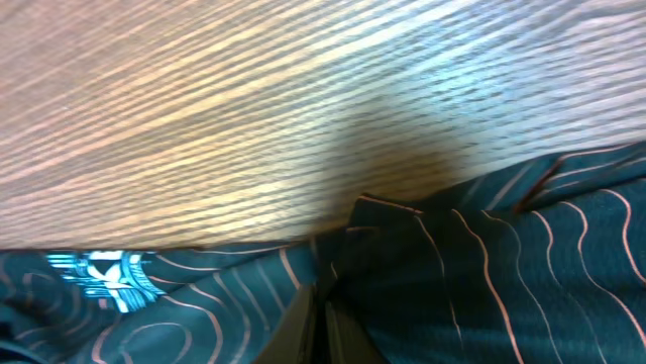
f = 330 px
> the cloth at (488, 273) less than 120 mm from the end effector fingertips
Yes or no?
yes
